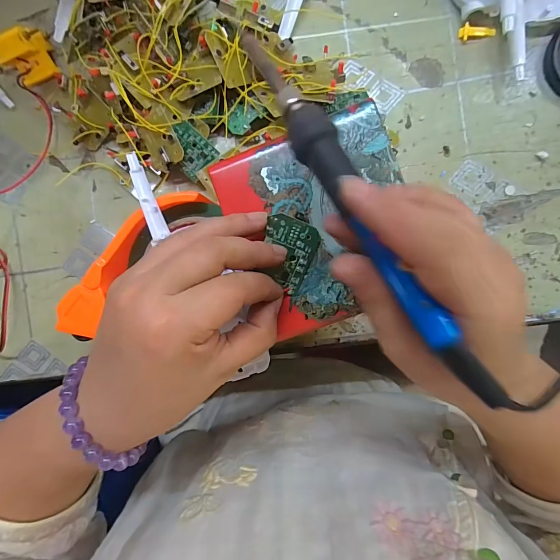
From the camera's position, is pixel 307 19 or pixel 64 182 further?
pixel 64 182

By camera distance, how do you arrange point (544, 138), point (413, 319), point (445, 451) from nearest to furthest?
point (413, 319)
point (544, 138)
point (445, 451)

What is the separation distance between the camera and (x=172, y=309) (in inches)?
5.70

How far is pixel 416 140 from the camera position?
28.4 centimetres

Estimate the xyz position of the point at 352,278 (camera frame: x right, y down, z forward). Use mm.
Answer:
(30, -1, 141)

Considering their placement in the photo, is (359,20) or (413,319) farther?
(359,20)

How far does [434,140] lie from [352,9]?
130 mm

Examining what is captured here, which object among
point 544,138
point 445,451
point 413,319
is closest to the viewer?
point 413,319

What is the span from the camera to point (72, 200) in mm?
317

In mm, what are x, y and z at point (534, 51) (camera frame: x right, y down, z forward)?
(204, -183, 274)

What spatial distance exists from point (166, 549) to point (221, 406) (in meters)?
0.201

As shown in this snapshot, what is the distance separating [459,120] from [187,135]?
0.738 feet

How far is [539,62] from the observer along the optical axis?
0.271 meters

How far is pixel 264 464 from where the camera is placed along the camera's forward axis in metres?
0.245

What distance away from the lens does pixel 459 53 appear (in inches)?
10.93

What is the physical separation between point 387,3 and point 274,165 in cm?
20.1

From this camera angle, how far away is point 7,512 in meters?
0.200

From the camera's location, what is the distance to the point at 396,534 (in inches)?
7.27

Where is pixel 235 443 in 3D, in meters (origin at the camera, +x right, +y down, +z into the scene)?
(-0.035, 0.130, 0.272)

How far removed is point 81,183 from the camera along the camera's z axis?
0.316 meters

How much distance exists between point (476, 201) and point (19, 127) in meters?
0.418

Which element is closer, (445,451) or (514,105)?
(514,105)

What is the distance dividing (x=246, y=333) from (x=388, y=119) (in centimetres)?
22.3
